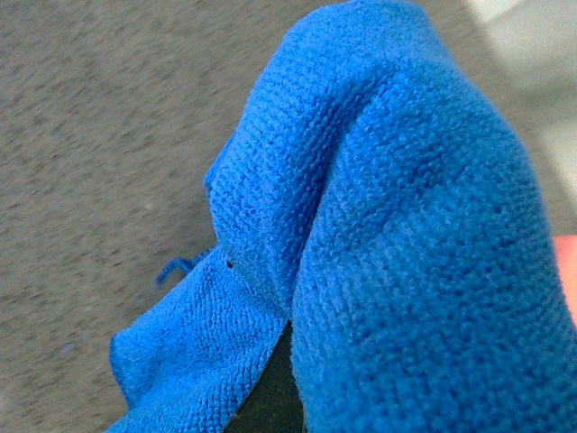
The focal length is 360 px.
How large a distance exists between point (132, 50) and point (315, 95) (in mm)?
171

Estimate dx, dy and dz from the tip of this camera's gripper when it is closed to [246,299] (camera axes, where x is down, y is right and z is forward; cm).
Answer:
(0.2, -2.1, 1.1)

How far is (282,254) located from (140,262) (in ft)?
0.478

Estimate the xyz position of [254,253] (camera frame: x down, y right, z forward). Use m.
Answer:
(0.007, -0.007, 0.074)

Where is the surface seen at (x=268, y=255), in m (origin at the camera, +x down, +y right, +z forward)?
(0.007, -0.004, 0.071)

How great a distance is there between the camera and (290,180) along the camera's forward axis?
6.6 centimetres

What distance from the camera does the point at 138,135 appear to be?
0.192 meters

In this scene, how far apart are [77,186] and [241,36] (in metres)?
0.127

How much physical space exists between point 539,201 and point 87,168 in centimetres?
19.1

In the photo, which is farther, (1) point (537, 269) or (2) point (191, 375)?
(2) point (191, 375)

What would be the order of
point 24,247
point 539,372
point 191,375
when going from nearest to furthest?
point 539,372 → point 191,375 → point 24,247

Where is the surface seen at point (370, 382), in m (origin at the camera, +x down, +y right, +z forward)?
(0.024, 0.012, 0.054)

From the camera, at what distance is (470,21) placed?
26.7 cm

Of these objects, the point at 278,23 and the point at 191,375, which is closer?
the point at 191,375

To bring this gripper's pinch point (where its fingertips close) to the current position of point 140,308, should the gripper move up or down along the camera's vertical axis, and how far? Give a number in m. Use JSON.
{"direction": "down", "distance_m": 0.024}

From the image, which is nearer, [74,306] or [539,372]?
[539,372]

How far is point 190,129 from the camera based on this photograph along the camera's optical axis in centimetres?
20.2

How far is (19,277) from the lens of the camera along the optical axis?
17.0cm

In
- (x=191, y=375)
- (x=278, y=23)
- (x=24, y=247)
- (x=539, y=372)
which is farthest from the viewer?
(x=278, y=23)

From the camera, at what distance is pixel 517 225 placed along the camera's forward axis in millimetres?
60

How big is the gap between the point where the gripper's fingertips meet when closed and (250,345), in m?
0.024

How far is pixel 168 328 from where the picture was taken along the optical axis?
130 millimetres

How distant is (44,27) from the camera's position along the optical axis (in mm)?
178

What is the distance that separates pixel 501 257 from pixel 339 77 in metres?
0.041

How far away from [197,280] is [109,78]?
129 mm

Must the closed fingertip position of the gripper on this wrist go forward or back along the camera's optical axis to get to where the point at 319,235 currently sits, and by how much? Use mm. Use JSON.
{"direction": "back", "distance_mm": 38}

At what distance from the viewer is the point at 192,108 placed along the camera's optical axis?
203mm
